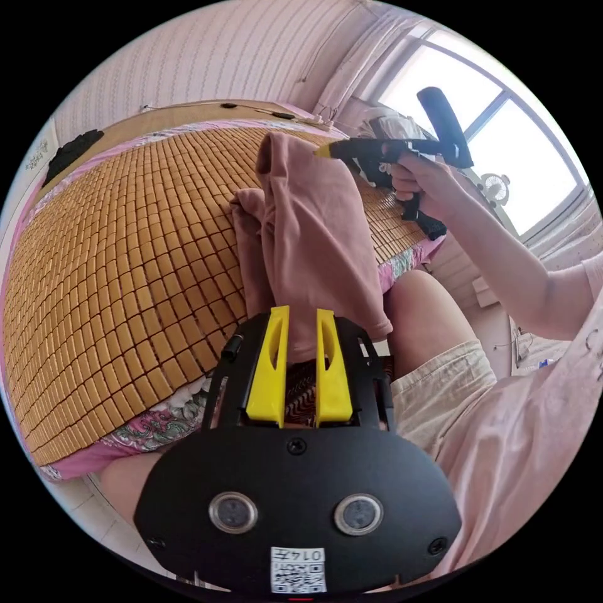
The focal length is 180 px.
The camera depth at the point at x=434, y=365 is 0.275 meters.
The distance between the lens and the point at x=235, y=311 is 0.282 meters.
The distance from the camera to the point at x=443, y=325 is 0.325 meters.
The distance between the lens and the point at x=203, y=251 is 0.300 meters.
